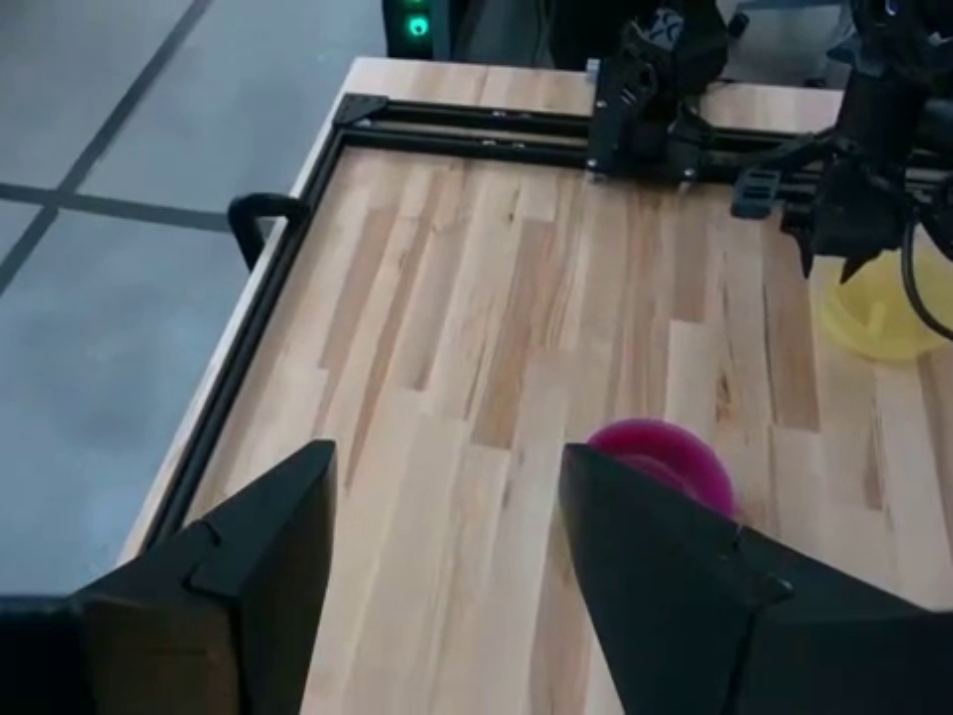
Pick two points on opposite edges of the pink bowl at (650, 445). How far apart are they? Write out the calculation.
Physical size ≈ 10.4 cm
Edges: (612, 425), (731, 487)
Size in pixels = √((731 - 612)² + (487 - 425)²) = 134 px
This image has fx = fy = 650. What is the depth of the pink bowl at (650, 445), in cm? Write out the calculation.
Depth = focal length × physical size / size in pixels = 650 × 10.4 / 134 = 50.4 cm
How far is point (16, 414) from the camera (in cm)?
174.9
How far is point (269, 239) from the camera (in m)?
0.763
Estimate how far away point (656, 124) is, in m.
0.733
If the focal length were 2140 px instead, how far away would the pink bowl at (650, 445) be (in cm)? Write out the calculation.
Depth = focal length × physical size / size in pixels = 2140 × 10.4 / 134 = 166.1 cm
